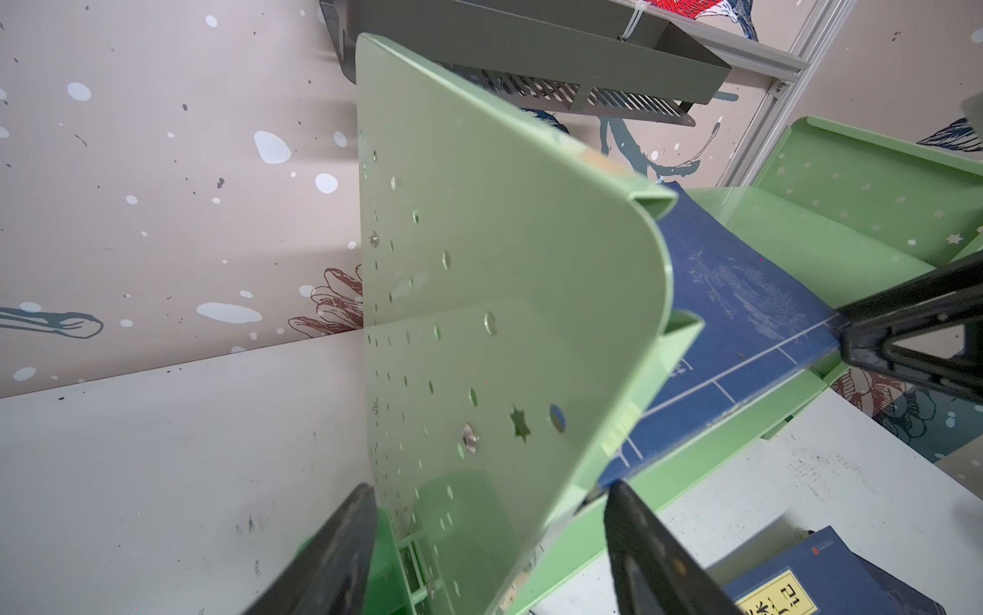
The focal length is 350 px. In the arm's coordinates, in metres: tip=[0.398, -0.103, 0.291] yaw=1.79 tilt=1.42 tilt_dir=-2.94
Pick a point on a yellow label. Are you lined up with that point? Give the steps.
Yellow label: pixel (780, 596)
Where the gripper would land if lowered straight down: below the picture
Gap right in the picture ≈ 0.320 m
Gap up in the picture ≈ 0.067 m
Picture right, in the arm's axes = (cos(yaw), sin(yaw)) = (cos(1.79), sin(1.79)) = (-0.217, 0.976)
Picture up, in the arm's axes = (-sin(yaw), cos(yaw)) = (-0.976, -0.217)
Move = gap right * picture right + gap up * picture up = 0.320 * (-0.217, 0.976) + 0.067 * (-0.976, -0.217) = (-0.135, 0.298) m
Goal = tip + move = (0.398, -0.103) + (-0.135, 0.298) = (0.263, 0.195) m
Length of the move = sqrt((-0.135)^2 + 0.298^2) = 0.327 m
Lined up (within 0.02 m)? 0.327 >= 0.02, so no
